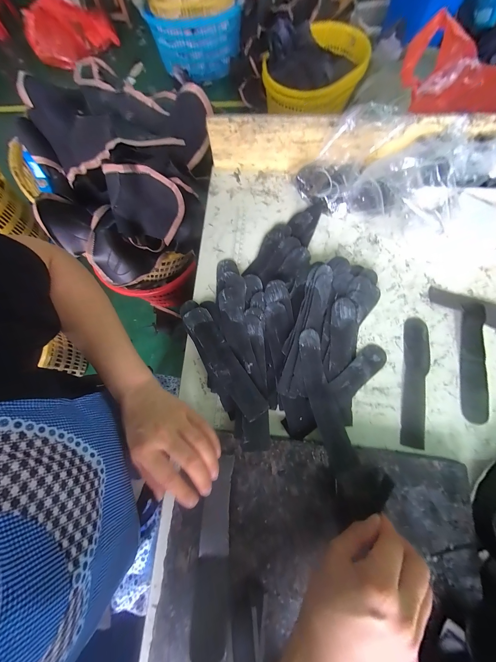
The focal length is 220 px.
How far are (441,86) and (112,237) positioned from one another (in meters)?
0.864

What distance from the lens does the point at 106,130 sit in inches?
24.01

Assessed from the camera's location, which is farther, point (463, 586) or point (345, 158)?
point (345, 158)

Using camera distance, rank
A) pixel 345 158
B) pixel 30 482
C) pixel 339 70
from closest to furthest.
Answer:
pixel 30 482 < pixel 345 158 < pixel 339 70

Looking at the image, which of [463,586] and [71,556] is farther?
[463,586]

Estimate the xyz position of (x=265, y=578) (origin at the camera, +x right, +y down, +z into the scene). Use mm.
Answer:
(21, 284, 255)

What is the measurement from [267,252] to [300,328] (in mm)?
147

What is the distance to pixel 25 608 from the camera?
14.0 cm

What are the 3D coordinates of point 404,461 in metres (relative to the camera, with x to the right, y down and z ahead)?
(0.200, 0.167, 0.283)

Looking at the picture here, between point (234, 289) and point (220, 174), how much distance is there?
0.821ft

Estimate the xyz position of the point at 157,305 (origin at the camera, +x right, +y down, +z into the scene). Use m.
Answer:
(-0.474, -0.135, 1.161)

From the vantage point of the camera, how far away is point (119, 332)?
1.010ft

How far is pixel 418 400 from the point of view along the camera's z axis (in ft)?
1.035

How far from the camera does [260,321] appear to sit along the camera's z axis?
0.340m

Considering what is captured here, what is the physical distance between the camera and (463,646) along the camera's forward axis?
22.2 cm

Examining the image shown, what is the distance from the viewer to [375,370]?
326 mm

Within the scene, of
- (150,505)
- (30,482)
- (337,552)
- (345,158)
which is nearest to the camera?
(30,482)

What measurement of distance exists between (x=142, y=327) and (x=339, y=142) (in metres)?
1.097

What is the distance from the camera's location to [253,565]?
0.851ft

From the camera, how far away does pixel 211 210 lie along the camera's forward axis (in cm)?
40.5

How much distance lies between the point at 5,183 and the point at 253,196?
4.551 ft

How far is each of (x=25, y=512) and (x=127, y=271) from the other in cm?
67.1

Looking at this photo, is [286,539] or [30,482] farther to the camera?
[286,539]
